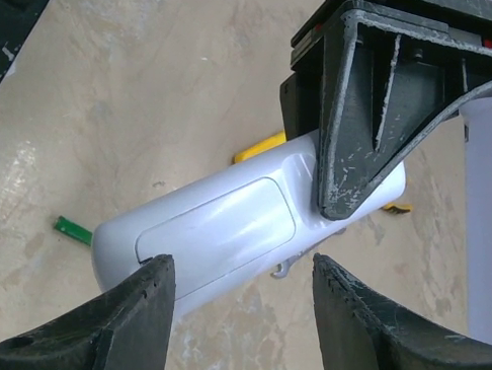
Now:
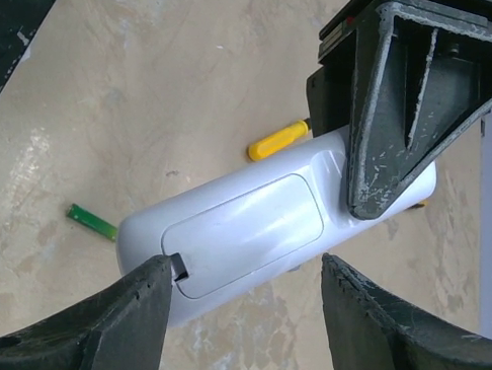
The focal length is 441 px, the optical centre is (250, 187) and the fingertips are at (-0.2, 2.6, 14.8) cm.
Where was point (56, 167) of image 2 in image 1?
[42, 180]
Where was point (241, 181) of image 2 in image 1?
[214, 186]
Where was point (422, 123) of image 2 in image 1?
[389, 125]
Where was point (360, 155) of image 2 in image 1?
[329, 157]
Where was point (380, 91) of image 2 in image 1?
[346, 95]
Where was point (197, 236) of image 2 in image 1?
[172, 240]
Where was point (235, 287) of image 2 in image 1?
[211, 289]
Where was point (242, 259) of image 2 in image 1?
[217, 261]
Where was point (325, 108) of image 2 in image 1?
[297, 113]
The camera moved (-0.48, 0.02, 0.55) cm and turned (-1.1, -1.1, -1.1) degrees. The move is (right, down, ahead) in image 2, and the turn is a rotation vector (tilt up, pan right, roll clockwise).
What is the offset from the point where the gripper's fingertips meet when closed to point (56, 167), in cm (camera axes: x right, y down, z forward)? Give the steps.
In image 1: (42, 180)
Lens distortion: small
With the camera's turn undone = (42, 180) rotated by (1.1, 1.1, 1.1) degrees = (52, 168)
Parallax in x = 52 - 56 = -4 px, too small to triangulate
Depth ≈ 31.5 cm
Right of the camera = (x - centre x) × depth / focal length = (56 - 250) × 31.5 / 441 = -13.9 cm
Down from the camera = (y - centre y) × depth / focal length = (167 - 187) × 31.5 / 441 = -1.4 cm
Offset = (right, down, depth) - fingertips = (-13.9, -1.4, 31.5) - (-0.2, 2.6, 14.8) = (-13.7, -4.0, 16.7) cm
Is that point where the fingertips would close? no
